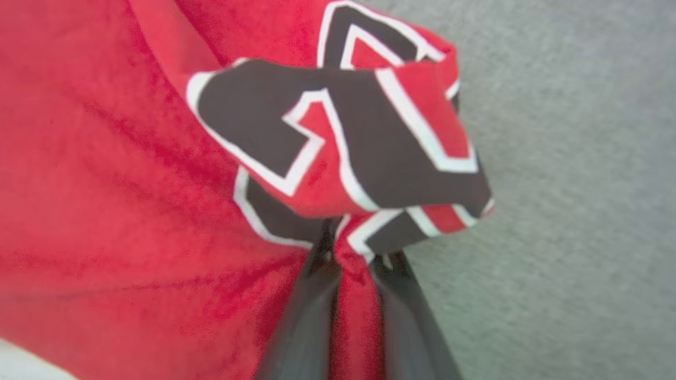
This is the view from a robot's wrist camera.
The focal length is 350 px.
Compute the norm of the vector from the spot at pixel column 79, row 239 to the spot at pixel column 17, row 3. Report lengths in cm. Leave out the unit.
7.7
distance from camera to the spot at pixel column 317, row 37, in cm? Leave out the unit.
9.6
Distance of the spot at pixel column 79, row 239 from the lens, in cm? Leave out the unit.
10.5
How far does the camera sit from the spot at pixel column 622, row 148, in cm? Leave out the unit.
10.3
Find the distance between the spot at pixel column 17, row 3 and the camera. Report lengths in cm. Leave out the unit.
10.9
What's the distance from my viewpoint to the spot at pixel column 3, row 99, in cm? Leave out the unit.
10.9
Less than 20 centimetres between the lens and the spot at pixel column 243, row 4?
Yes
